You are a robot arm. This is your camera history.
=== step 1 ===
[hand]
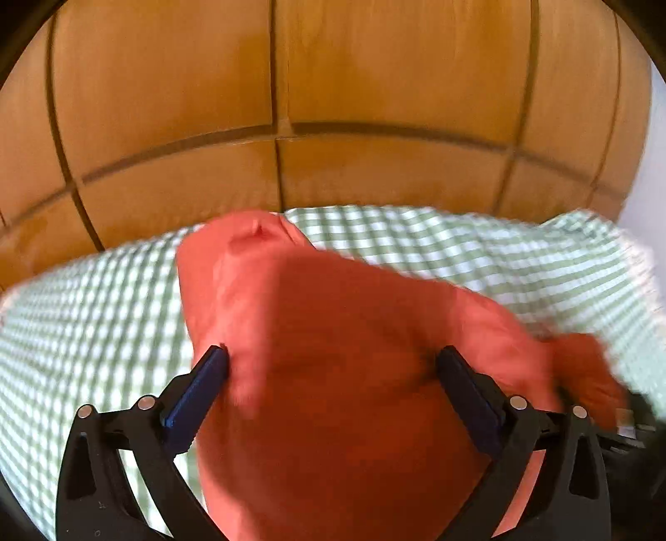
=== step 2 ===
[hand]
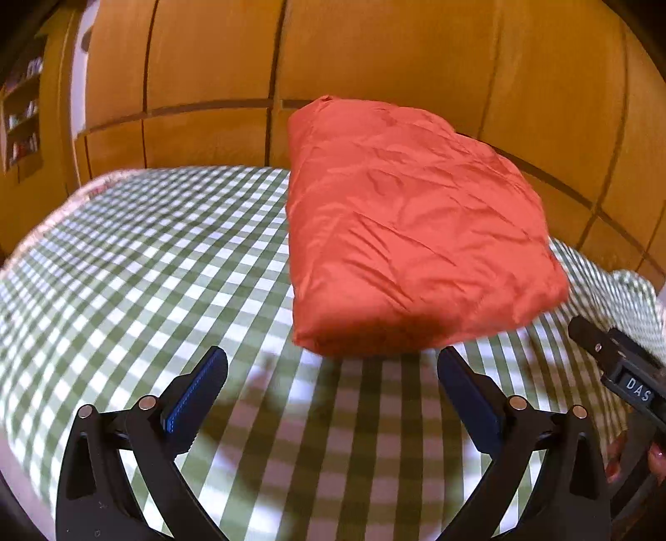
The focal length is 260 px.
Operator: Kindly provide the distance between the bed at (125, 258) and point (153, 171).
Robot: 361 mm.
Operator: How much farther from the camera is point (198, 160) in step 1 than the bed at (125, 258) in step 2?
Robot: 57 mm.
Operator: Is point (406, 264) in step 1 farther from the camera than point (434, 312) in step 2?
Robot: Yes.
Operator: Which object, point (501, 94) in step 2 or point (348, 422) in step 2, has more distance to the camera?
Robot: Point (501, 94) in step 2.
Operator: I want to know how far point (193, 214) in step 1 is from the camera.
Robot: 330 mm.
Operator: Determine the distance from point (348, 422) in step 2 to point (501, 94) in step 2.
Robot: 602 mm.
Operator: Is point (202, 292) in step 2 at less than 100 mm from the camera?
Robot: No.
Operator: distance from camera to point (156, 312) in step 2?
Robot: 176 mm.
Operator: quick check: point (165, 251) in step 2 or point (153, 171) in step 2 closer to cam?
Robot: Point (165, 251) in step 2.
